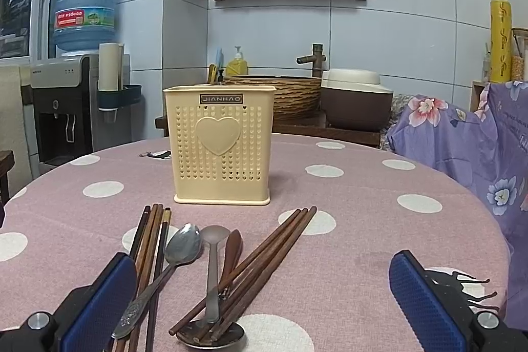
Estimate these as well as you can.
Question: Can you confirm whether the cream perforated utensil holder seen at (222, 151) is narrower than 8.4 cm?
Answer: No.

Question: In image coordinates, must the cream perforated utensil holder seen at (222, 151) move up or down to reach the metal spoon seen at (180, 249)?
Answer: Down.

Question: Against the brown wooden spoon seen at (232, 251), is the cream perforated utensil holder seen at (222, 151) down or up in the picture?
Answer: Up.

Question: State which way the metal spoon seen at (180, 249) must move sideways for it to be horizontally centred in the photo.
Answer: Right.

